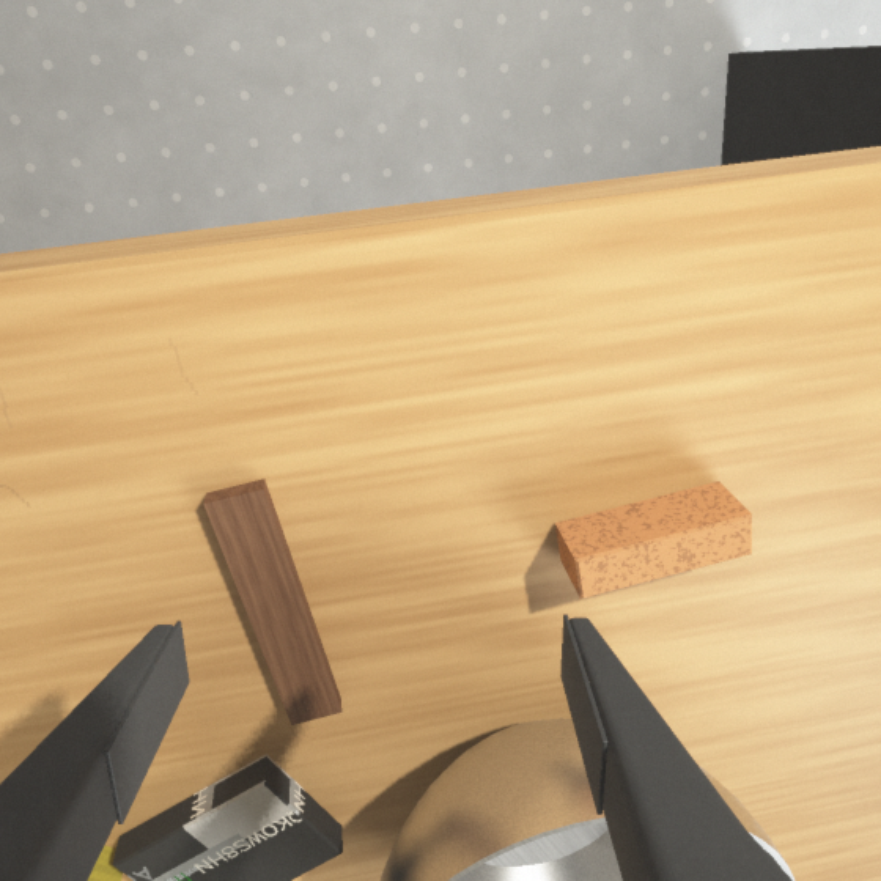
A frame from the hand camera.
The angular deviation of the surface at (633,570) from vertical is 90°.
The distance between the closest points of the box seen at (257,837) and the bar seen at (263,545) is 1.9 cm.
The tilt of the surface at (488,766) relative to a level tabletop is 66°.
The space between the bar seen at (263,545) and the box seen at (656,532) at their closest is 7.9 cm.
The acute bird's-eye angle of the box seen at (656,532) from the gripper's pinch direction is 11°.
